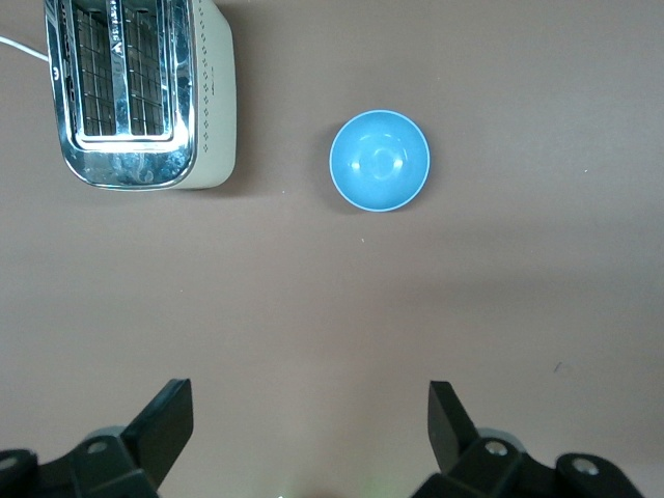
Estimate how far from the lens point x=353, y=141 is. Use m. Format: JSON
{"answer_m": 0.563}
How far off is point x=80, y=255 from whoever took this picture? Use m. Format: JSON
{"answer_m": 0.632}
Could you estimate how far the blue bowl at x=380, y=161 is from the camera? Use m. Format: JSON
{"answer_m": 0.571}
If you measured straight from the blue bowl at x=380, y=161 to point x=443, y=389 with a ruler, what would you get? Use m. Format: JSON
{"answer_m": 0.467}
